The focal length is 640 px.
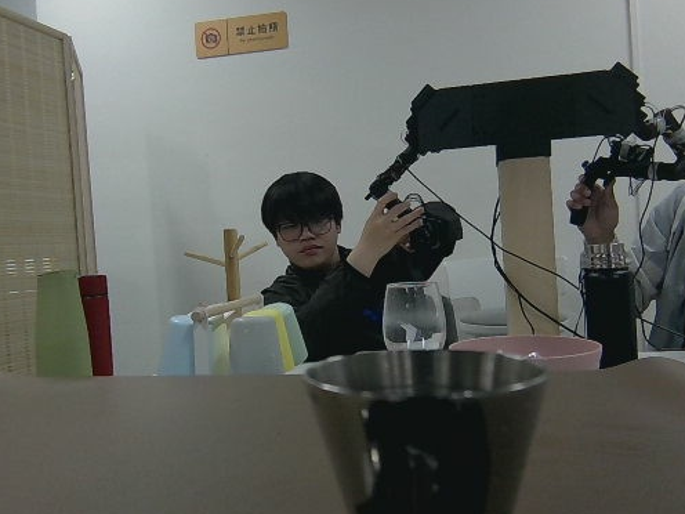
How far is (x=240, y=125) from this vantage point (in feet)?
8.803

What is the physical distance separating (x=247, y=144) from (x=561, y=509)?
2475 mm

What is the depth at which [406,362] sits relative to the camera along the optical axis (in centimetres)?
14.8

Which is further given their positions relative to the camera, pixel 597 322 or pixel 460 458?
pixel 597 322

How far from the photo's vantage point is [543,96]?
4.062 feet

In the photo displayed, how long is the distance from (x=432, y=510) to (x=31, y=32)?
2.037 metres

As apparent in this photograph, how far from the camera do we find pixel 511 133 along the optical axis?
1.255m

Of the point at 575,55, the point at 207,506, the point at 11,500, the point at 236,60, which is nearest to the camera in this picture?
the point at 207,506

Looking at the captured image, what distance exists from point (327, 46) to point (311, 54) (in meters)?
0.075

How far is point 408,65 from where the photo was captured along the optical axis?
8.458 ft

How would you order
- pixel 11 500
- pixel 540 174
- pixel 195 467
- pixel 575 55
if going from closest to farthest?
pixel 11 500 < pixel 195 467 < pixel 540 174 < pixel 575 55

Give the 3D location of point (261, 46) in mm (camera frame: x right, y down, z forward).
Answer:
(-334, -870, 2664)

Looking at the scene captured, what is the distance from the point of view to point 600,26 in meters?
2.457

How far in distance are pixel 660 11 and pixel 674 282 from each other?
138.1 centimetres

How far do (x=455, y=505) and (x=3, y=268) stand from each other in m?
1.797

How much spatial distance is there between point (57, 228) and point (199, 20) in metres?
1.270

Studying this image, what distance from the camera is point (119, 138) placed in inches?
109.03

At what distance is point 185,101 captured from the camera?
2719 millimetres

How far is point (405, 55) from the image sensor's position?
2.579 metres

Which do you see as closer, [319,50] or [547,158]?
[547,158]

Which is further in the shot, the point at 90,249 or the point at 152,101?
the point at 152,101

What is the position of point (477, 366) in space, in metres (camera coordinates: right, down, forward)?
(0.030, 0.024, 0.142)

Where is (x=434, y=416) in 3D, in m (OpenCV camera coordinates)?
(0.015, 0.026, 0.106)
